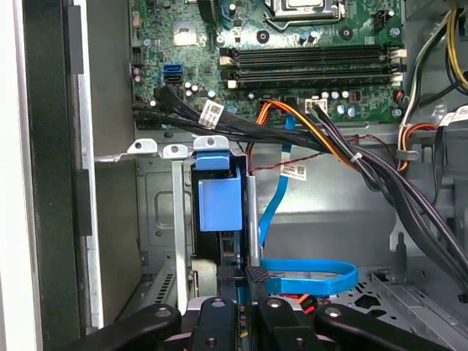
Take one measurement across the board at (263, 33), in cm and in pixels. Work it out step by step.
Actual size ≈ 24.3 cm
Opposite edges: (132, 33), (401, 33)
Size in the image = 401 - 132 = 269 px
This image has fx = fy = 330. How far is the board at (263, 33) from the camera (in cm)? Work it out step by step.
Depth = focal length × actual size / size in the image = 330 × 24.3 / 269 = 29.8 cm
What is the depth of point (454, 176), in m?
0.24
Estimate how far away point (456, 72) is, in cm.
27.0
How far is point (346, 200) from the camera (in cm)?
32.4
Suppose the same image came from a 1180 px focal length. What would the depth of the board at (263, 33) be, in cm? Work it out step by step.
Depth = focal length × actual size / size in the image = 1180 × 24.3 / 269 = 106.6 cm
